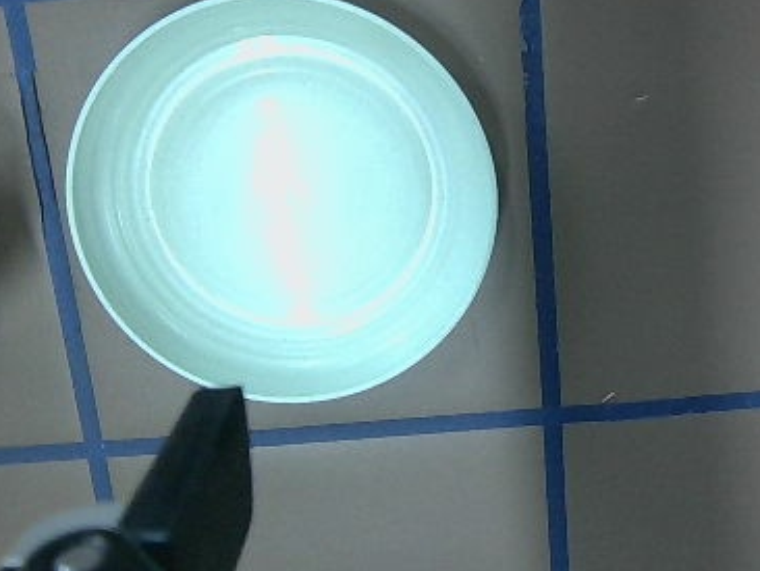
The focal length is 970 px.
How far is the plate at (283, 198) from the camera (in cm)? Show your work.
Actual size ≈ 19.6 cm
Opposite edges: (74, 139), (489, 251)
Size in the image = √((489 − 74)² + (251 − 139)²) = 430 px
Distance from the camera = focal length × actual size / size in the image = 970 × 19.6 / 430 = 44.2 cm
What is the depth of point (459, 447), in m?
0.51
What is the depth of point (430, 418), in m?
0.50
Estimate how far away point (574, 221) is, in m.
0.48
